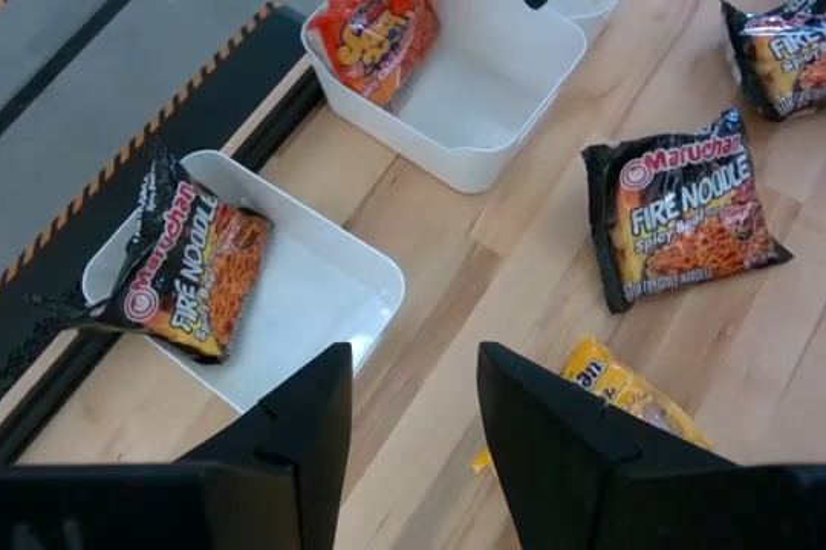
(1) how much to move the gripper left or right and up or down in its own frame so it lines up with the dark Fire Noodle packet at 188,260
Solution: Left: 13.7 centimetres and down: 5.0 centimetres.
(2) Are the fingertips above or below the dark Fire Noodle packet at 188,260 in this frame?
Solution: Below.
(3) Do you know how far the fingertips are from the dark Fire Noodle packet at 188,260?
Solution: 27.4 centimetres.
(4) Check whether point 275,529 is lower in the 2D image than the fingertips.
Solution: Yes.
